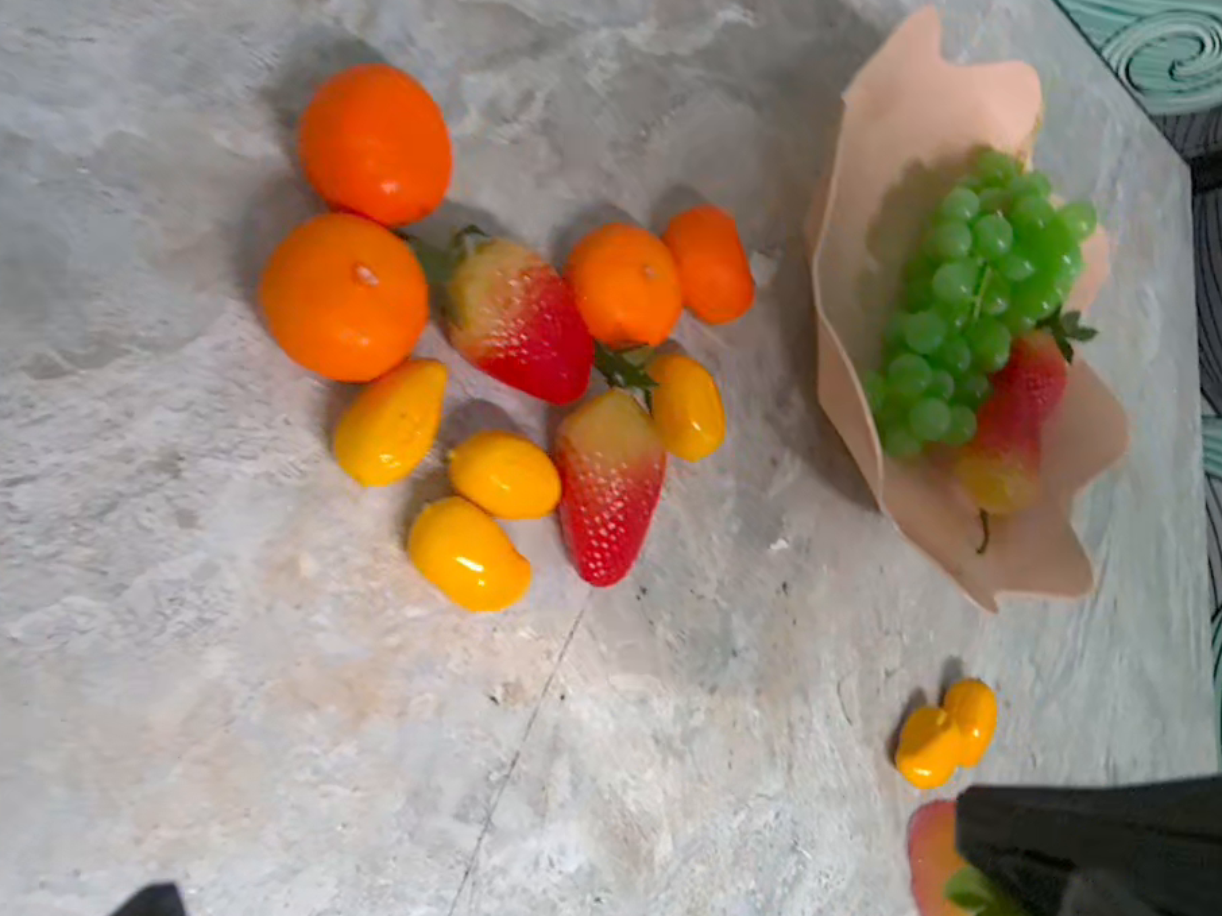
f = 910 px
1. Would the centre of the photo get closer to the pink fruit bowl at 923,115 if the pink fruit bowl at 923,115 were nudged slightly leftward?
yes
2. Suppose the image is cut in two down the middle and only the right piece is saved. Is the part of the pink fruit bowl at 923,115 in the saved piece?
yes
